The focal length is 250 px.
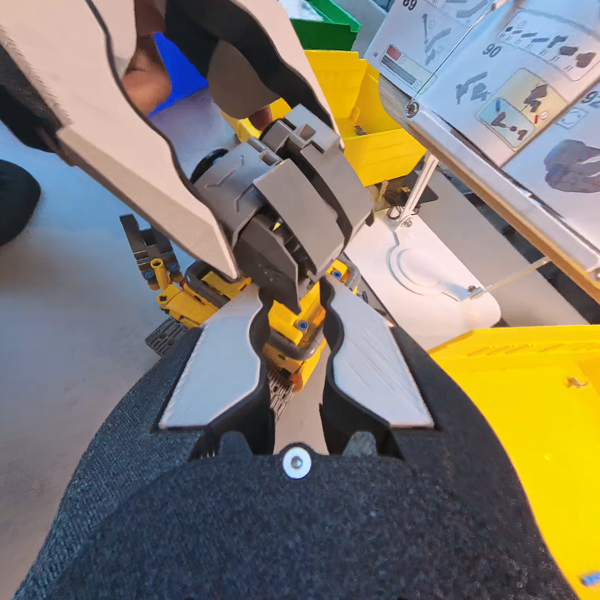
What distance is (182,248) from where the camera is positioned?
0.09 meters

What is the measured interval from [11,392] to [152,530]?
10.16 inches

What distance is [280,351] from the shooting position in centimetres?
14.8

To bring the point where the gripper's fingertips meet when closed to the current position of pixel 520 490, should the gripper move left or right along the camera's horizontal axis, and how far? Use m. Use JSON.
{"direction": "right", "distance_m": 0.045}

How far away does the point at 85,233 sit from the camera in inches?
10.89

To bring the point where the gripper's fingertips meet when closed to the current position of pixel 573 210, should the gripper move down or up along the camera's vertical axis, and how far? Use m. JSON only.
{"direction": "up", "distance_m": 0.046}

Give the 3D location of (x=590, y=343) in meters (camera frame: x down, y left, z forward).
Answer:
(0.045, -0.299, 0.259)

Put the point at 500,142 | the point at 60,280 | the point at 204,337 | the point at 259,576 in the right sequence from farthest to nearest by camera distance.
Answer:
the point at 60,280
the point at 500,142
the point at 204,337
the point at 259,576

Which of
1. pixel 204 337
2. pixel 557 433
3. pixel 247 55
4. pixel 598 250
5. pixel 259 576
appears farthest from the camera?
pixel 557 433

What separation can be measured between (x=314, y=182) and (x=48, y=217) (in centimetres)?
33.0

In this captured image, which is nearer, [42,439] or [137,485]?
[137,485]

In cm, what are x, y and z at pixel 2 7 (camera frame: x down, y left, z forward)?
(-7.1, 7.2, 6.1)

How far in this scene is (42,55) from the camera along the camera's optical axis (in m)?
0.07

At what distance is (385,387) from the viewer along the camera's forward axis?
72 millimetres

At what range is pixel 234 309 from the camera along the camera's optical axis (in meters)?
0.10

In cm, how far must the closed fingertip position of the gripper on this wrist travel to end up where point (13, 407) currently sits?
24.6

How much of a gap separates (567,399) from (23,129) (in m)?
0.50

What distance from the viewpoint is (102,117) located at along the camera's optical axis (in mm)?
72

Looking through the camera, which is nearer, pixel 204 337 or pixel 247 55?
pixel 204 337

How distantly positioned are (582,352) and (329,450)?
313mm

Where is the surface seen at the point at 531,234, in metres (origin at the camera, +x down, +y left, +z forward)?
(-0.050, -0.178, 0.193)

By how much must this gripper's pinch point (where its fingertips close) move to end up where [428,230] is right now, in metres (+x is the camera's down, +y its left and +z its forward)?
(-0.096, -0.205, 0.248)

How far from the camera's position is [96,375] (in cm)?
21.7

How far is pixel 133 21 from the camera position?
0.10 m

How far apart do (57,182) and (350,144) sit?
13.88 inches

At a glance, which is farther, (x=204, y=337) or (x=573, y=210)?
(x=573, y=210)

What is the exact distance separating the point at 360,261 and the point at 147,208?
291 millimetres
